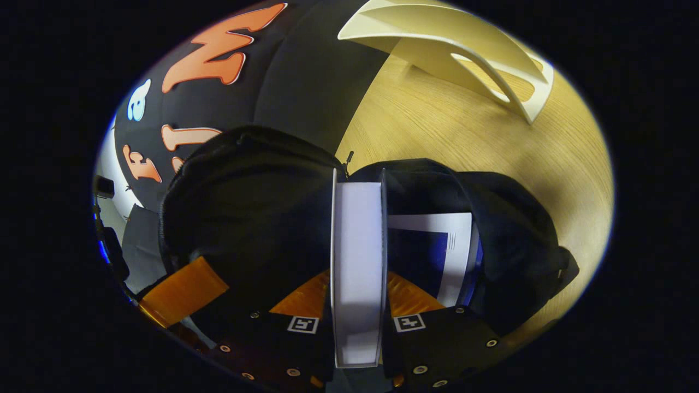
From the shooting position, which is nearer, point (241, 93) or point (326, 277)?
point (326, 277)

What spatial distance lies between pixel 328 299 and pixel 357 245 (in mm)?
45

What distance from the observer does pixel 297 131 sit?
50.0cm

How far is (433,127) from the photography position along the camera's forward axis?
0.223m

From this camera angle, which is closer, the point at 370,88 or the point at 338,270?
the point at 338,270

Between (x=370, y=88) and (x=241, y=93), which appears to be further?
(x=370, y=88)

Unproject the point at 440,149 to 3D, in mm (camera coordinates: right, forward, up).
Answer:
(126, 215, 83)

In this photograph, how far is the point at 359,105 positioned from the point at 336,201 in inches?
19.82

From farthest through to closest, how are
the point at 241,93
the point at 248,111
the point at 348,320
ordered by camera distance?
1. the point at 248,111
2. the point at 241,93
3. the point at 348,320

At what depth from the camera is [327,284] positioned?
0.371 ft

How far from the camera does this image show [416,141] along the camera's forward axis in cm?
26.1

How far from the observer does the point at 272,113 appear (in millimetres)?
409

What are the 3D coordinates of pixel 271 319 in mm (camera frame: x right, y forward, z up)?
(-39, 60, -65)

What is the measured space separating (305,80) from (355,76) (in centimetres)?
14.3

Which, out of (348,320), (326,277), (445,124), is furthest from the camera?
(445,124)

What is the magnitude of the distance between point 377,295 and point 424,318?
0.040m

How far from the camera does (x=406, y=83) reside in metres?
0.280

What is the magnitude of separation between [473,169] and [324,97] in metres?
0.451

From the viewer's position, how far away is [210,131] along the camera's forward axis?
362mm

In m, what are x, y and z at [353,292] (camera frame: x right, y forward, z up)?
(0.002, 0.097, -0.065)

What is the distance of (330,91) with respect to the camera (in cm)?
40.8

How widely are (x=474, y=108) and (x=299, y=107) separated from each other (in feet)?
1.461

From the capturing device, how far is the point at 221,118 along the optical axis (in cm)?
34.6
